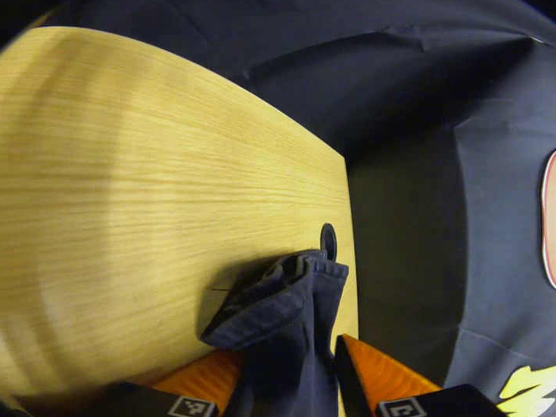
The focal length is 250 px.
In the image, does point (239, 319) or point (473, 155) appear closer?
point (239, 319)

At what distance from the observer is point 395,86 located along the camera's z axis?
34.0cm

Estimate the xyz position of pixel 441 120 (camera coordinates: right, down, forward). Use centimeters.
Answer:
(24.0, -16.4, 29.9)

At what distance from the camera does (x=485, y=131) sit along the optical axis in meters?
0.258

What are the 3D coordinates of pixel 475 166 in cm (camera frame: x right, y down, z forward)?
(27.6, -8.0, 27.0)

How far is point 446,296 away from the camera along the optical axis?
0.282m

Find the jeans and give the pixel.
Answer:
(283, 405)

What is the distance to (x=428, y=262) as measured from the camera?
0.309 meters

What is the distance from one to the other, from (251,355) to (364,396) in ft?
0.199

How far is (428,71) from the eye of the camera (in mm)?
301

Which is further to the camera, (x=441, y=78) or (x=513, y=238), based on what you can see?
(x=441, y=78)

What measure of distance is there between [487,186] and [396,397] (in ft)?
1.141

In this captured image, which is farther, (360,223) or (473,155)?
(360,223)

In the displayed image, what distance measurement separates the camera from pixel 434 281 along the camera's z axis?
0.981 feet

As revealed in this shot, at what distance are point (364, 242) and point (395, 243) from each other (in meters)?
0.055

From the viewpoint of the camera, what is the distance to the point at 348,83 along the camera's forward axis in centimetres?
37.1

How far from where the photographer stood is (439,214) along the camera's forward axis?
0.993ft

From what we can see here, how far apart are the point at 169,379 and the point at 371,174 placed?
398 mm
